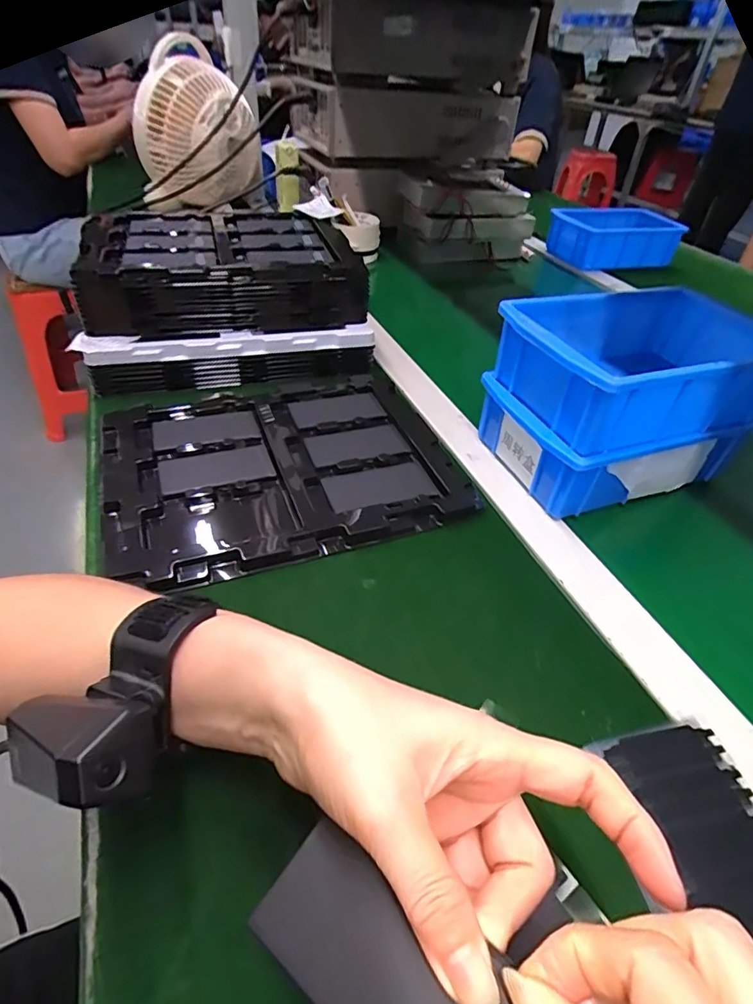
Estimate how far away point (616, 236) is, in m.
0.86
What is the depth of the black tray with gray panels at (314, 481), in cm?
42.7
